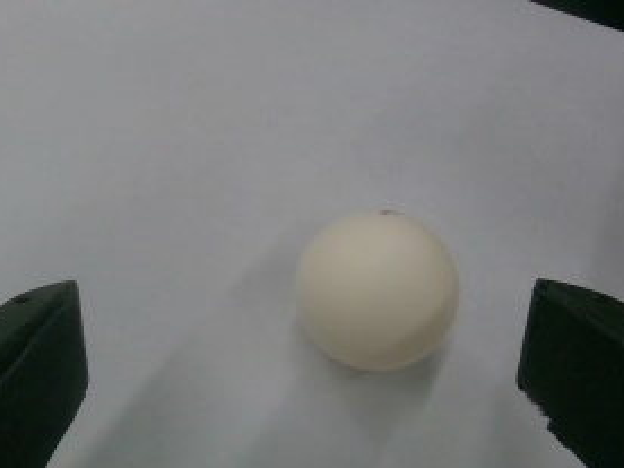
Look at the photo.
Prompt: At what distance from the camera does the ball appear? Roughly is fine.
Response: 11cm

Prompt: For a 8cm opening, is the ball narrow enough? (Y/N)
Response: Y

